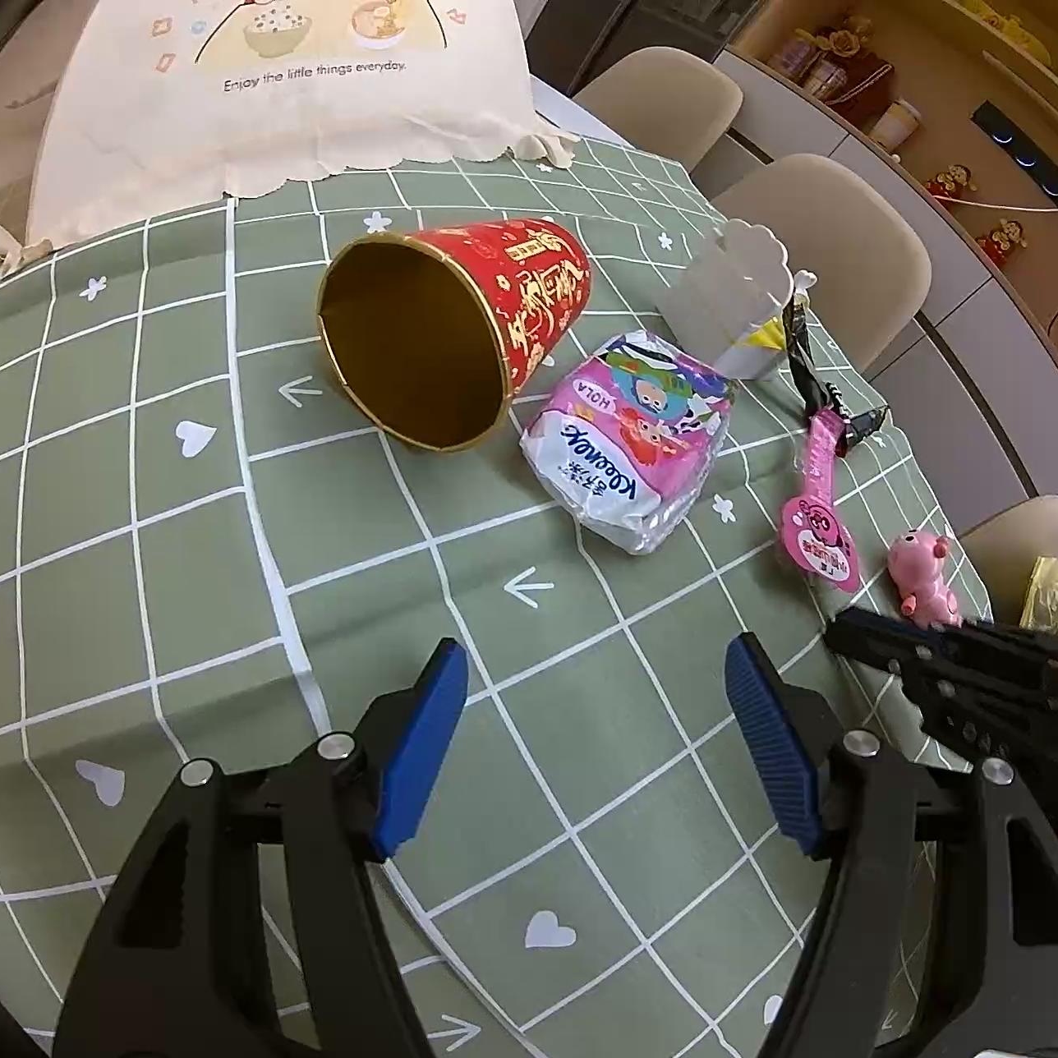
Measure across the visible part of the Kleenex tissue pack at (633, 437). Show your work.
Actual size: about 6.8 cm
Opposite edges: (556, 385), (703, 485)
Size in pixels = sqrt((703 - 556)^2 + (485 - 385)^2) = 178 px
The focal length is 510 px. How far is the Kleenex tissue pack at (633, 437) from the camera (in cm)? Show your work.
Depth = focal length * actual size / size in pixels = 510 * 6.8 / 178 = 19.5 cm
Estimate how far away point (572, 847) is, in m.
0.124
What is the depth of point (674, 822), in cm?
14.0
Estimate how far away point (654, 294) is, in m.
0.272
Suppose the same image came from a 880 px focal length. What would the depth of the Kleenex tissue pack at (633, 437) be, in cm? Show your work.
Depth = focal length * actual size / size in pixels = 880 * 6.8 / 178 = 33.6 cm
